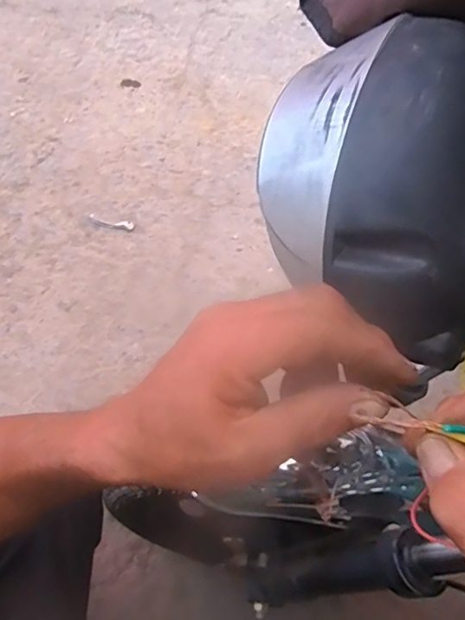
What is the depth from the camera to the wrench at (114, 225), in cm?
127.6
